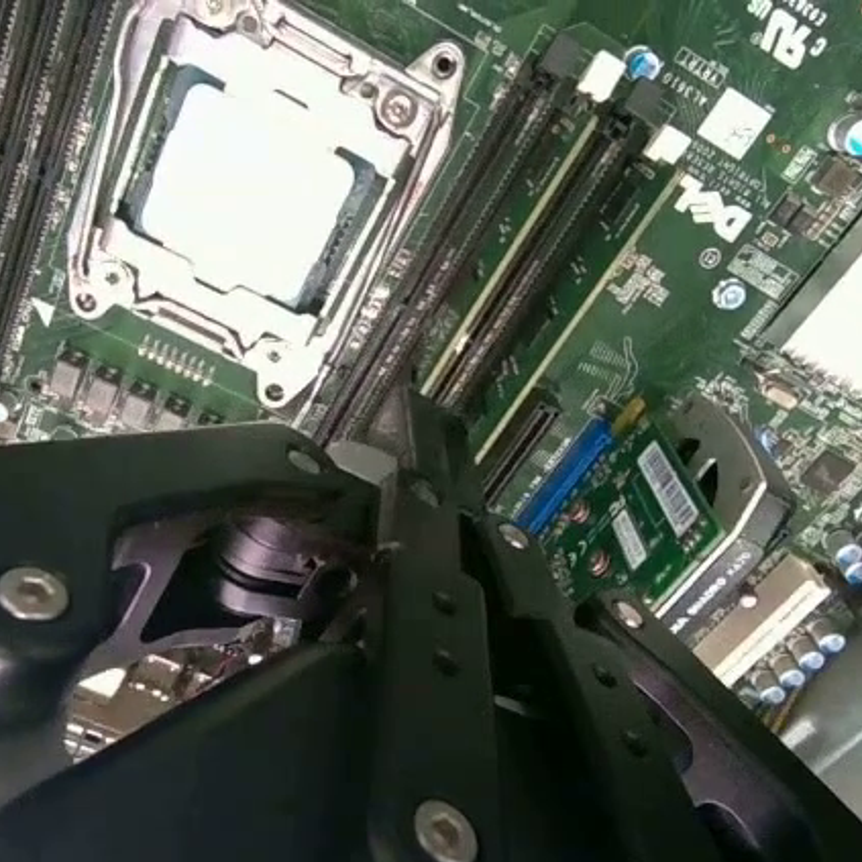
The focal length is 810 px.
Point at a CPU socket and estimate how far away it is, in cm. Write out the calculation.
Position in the image: (265, 153)
Edges: (93, 148), (400, 237)
Apparent size = √((400 − 93)² + (237 − 148)²) = 320 px
Physical size ≈ 7.7 cm
Distance = focal length × physical size ÷ apparent size = 810 × 7.7 ÷ 320 = 19.5 cm
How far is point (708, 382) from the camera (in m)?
0.222
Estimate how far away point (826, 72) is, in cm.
18.1
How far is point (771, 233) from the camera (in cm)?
20.1
